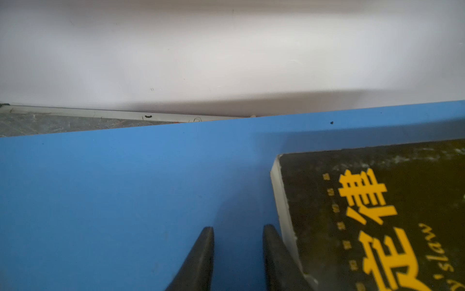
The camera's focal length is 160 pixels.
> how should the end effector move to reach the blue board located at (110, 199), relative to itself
left 8.5cm, up 0.5cm, forward 2.4cm
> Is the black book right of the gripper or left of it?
right
